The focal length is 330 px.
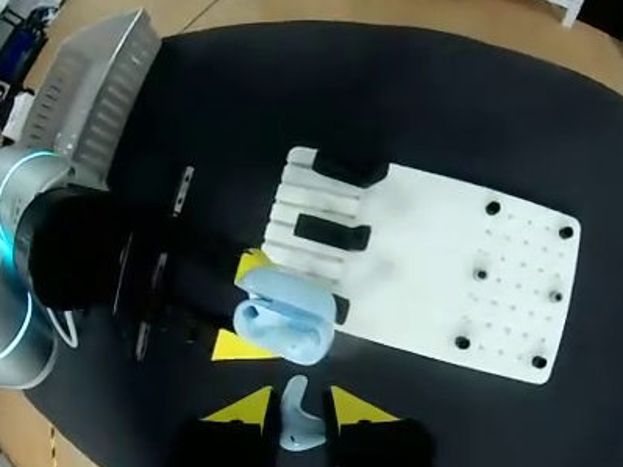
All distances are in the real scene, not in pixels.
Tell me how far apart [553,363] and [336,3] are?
1587mm

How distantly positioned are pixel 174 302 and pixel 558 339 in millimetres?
315

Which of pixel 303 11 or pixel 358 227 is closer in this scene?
pixel 358 227

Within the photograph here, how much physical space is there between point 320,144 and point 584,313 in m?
0.310

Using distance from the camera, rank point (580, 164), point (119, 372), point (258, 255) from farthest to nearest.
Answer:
point (119, 372), point (580, 164), point (258, 255)

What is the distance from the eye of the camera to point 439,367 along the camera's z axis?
0.257 metres

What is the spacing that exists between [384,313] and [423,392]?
8.2cm

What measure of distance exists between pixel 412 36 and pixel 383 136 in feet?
0.475

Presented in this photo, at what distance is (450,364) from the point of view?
25.5cm

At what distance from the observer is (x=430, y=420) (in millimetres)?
249

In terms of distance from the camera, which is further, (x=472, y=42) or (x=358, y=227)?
(x=472, y=42)

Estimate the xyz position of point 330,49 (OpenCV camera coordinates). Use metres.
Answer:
(0.021, -0.216, 0.342)

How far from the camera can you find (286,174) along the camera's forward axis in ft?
1.040

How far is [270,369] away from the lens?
0.294m

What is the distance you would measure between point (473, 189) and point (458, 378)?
0.170 metres

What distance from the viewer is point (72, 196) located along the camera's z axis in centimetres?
14.6

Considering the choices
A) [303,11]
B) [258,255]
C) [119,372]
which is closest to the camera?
[258,255]

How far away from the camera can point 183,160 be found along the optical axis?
359 millimetres

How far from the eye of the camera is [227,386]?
30.1 centimetres

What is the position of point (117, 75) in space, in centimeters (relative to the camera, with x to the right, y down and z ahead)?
(-26.3, -22.6, 36.1)

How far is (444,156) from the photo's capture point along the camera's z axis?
28.9cm

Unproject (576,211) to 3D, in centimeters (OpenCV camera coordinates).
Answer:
(25.8, -3.1, 24.7)

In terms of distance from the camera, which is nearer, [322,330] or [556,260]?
[322,330]
